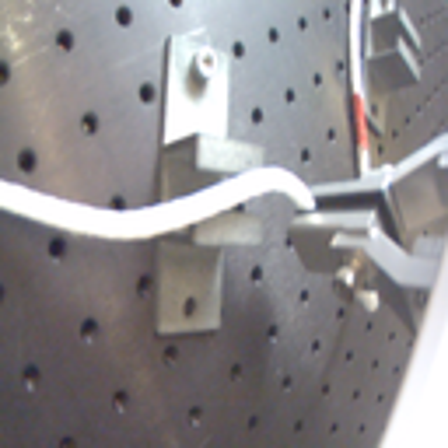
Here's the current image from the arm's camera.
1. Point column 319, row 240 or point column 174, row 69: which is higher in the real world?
Point column 319, row 240.
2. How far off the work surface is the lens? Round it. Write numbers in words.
Twelve centimetres.
